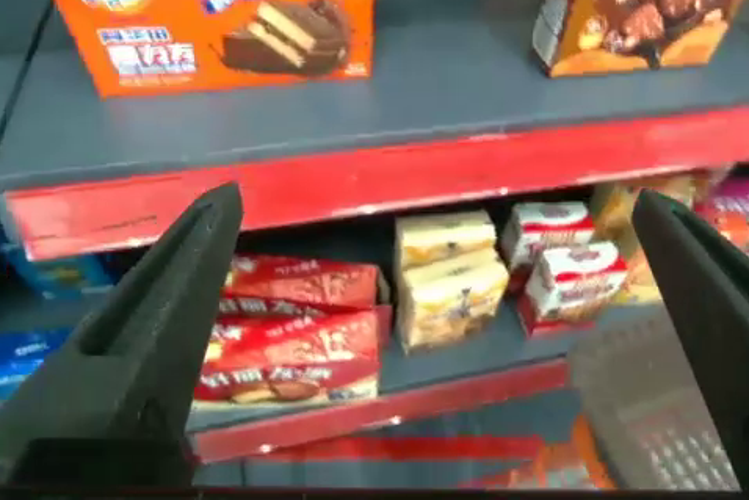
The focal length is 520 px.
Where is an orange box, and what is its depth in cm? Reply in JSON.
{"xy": [199, 13], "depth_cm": 30.0}
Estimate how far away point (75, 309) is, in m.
0.71
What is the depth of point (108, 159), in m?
0.30
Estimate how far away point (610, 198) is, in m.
0.69
